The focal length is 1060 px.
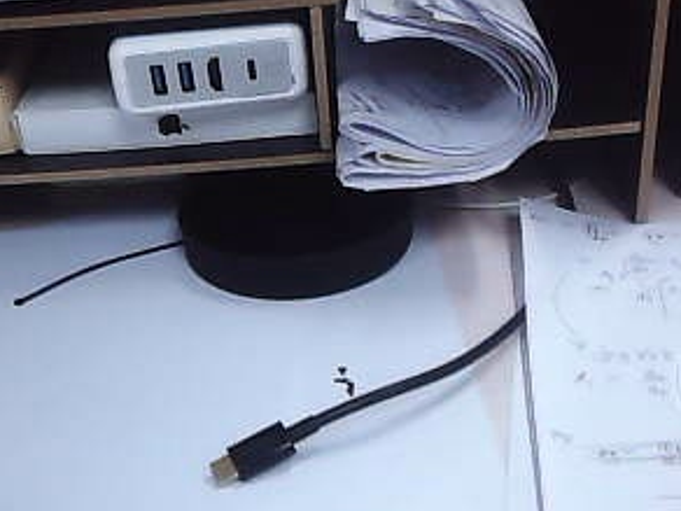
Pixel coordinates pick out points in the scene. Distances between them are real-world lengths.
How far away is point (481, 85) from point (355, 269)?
8.6 cm

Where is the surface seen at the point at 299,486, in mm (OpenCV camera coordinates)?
(-13, 71, 326)

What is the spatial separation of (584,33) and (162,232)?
0.700ft

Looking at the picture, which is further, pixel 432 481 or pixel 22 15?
pixel 22 15

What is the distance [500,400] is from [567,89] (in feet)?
0.529

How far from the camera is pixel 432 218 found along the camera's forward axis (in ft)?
1.534

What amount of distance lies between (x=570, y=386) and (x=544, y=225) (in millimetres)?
102

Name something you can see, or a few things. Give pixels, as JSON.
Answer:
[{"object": "black usb cable", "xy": [376, 400]}]

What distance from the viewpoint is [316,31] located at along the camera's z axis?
40.7 cm

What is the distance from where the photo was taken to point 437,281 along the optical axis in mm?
423

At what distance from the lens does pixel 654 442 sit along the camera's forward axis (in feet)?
1.096

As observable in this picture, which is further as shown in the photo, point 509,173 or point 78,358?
point 509,173

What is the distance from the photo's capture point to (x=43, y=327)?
0.411 metres

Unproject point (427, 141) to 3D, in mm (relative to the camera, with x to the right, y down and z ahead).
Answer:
(33, -43, 400)

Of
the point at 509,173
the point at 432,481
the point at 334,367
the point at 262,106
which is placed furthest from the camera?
the point at 509,173

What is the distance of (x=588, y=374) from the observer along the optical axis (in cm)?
36.4

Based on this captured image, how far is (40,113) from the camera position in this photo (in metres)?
0.440

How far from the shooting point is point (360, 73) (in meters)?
0.427
